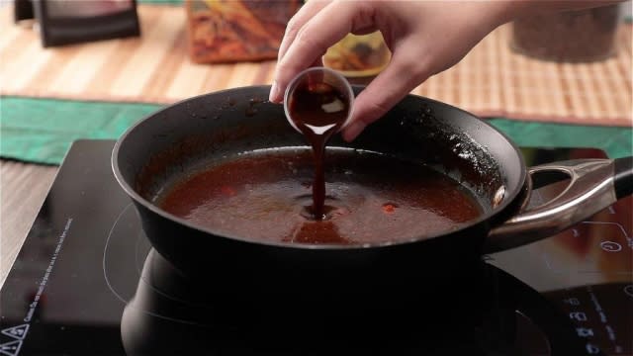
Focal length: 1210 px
Prompt: Planning a pinch grasp on the pan handle seen at 569,203: how wide is it (m)? Just the number.
Response: 0.039

Prompt: Please estimate the real-world length of the dark brown sauce seen at 348,199, taking its longest visible dimension. Use m. Just the number.
Response: 0.220

Prompt: Could you check which is nearer to the camera, the black frying pan seen at 349,264 or the blurred background jar seen at 358,55?
Response: black frying pan

Prompt: The pan rim seen at 295,245 — how long is it (m)? Just the number.
Response: 0.235

Prompt: Of the two, the pan rim seen at 295,245 and the dark brown sauce seen at 348,199, which is closest to the camera?
Response: pan rim

